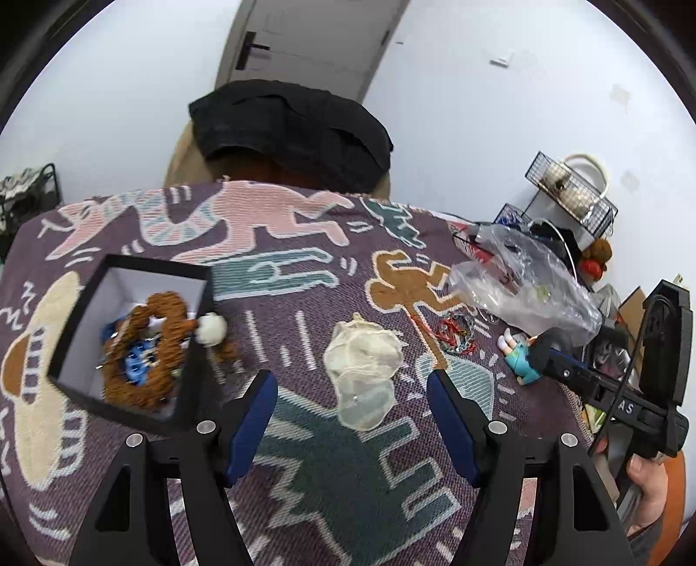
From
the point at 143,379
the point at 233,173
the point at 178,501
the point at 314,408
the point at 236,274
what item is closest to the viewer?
the point at 178,501

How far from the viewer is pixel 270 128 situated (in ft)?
1.421

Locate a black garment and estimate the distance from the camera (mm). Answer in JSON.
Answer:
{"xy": [292, 131], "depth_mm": 474}

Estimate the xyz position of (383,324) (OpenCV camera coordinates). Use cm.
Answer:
(3.6, 2.3, 28.6)

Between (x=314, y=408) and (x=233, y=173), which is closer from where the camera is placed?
(x=314, y=408)

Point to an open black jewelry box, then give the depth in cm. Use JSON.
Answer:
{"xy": [131, 270], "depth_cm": 16.4}

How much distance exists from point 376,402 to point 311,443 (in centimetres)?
6.8

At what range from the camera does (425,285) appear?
1.176 feet

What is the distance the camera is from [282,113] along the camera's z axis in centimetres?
43.9

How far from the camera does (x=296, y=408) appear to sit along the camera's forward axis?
0.636 ft

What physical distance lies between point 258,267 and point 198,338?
0.150m

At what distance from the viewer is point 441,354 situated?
28.3cm

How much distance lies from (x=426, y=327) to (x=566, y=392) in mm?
282

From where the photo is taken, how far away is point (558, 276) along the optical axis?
1.109 feet

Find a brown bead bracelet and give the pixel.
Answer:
(148, 348)

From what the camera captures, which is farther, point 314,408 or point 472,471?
point 314,408

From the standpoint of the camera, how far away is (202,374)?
0.567ft

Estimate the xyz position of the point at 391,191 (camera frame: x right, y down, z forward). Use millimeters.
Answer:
(209, -559, 1259)

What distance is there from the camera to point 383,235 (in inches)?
16.07

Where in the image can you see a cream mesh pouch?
(363, 362)

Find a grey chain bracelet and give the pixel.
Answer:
(455,333)

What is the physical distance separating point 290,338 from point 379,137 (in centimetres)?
55.0

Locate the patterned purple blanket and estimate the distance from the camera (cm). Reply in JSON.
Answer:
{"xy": [348, 479], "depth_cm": 16.7}
